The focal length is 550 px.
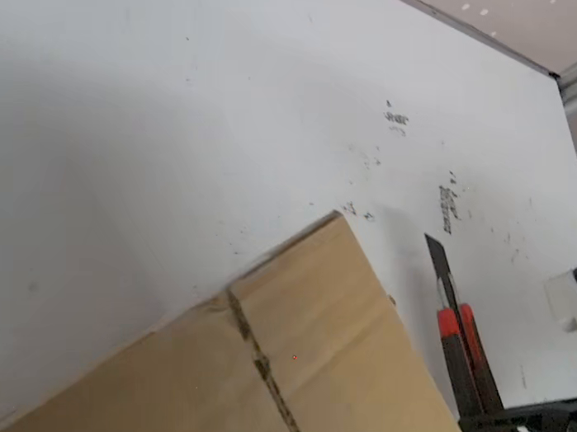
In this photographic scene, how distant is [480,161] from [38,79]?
42.8 centimetres

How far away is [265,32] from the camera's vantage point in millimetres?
453

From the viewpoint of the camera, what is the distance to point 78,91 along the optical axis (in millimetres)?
340

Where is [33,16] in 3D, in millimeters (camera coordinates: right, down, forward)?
(-153, -112, 340)

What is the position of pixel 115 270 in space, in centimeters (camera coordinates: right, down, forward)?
(-9.8, 2.9, 31.6)

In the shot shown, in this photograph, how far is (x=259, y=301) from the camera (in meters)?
0.167

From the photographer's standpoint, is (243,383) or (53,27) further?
(53,27)

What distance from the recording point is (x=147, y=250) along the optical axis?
33.2cm

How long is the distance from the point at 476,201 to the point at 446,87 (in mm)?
120

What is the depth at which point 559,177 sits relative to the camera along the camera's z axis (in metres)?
0.668

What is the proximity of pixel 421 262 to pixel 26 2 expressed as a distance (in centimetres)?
33.9

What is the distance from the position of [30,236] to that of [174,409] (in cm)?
19.1

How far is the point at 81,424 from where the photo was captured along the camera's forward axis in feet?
0.424

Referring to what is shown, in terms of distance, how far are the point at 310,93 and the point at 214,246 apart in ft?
0.545

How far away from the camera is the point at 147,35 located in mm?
385

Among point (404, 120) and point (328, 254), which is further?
point (404, 120)

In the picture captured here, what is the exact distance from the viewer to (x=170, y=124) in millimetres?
372

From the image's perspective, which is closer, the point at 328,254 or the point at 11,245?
the point at 328,254

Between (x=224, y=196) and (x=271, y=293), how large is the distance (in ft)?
0.699

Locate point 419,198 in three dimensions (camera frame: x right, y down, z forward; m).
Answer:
(0.118, -0.015, 0.498)

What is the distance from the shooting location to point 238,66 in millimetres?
423

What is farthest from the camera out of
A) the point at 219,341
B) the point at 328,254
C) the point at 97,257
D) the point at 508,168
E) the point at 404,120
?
the point at 508,168

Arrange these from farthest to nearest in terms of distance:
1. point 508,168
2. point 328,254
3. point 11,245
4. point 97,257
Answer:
point 508,168, point 97,257, point 11,245, point 328,254
